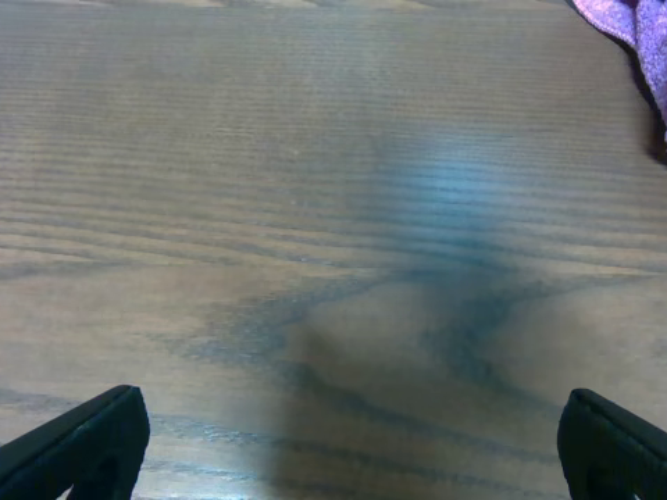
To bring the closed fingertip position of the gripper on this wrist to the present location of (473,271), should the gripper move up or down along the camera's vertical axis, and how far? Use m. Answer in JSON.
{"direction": "up", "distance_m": 0.024}

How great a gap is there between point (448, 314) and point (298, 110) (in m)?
0.14

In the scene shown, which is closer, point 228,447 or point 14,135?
point 228,447

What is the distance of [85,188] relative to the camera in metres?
0.24

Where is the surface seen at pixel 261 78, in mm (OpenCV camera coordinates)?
(-41, -100, 263)

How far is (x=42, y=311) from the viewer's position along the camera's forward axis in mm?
212

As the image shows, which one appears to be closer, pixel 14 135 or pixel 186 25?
pixel 14 135

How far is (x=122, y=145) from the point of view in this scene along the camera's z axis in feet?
0.82

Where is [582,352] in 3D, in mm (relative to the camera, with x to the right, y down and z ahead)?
(108, 44, 190)

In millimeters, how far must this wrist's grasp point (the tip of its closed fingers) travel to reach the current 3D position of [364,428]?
97

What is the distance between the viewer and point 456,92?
25.2 cm

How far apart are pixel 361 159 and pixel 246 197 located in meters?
0.06

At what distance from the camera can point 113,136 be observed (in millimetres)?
251

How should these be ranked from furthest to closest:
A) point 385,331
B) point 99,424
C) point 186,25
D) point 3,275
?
point 186,25 → point 3,275 → point 385,331 → point 99,424

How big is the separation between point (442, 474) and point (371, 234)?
108mm

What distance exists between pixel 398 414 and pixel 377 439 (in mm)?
13

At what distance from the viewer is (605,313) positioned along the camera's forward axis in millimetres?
197

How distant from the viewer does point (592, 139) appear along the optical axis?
0.769ft

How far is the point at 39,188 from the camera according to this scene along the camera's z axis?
240mm

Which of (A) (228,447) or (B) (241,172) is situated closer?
(A) (228,447)

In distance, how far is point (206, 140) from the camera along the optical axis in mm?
247

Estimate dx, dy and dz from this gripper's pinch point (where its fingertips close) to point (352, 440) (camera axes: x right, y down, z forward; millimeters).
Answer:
(5, 43, 87)

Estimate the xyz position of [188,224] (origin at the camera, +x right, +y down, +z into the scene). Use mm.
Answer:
(-72, -13, 226)

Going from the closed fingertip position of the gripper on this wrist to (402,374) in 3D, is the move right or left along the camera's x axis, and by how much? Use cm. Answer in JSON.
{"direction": "right", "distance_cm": 2.7}

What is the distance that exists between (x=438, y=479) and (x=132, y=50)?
0.29 meters

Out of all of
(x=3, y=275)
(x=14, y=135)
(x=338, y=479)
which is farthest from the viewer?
(x=14, y=135)

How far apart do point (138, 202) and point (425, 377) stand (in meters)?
0.17
